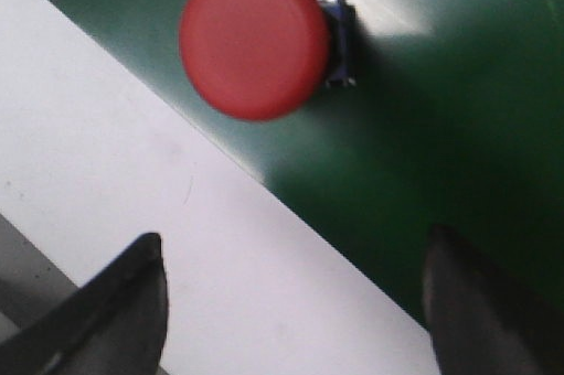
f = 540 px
1. Estimate the straight-line distance from the gripper tips to the red button at 253,31. A rough figure will do.
0.06 metres
